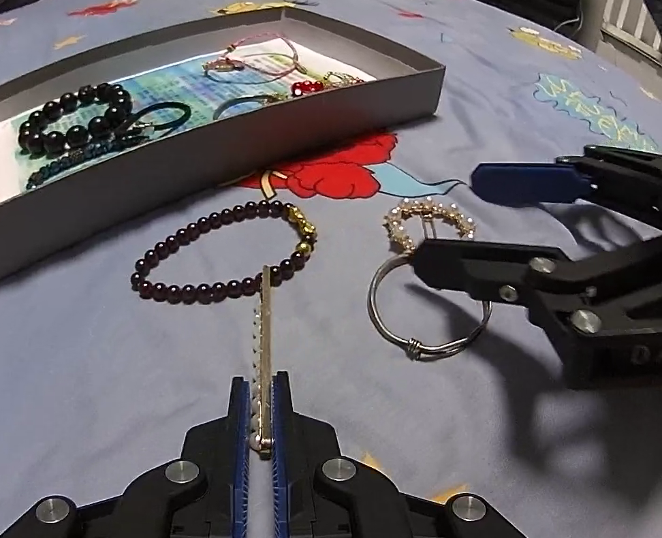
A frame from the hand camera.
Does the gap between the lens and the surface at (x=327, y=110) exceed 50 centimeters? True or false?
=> false
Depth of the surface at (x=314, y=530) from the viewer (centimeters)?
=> ~6.9 centimeters
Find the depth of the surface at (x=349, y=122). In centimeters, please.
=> ~22.5 centimeters
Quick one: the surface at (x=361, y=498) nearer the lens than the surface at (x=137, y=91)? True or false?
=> true
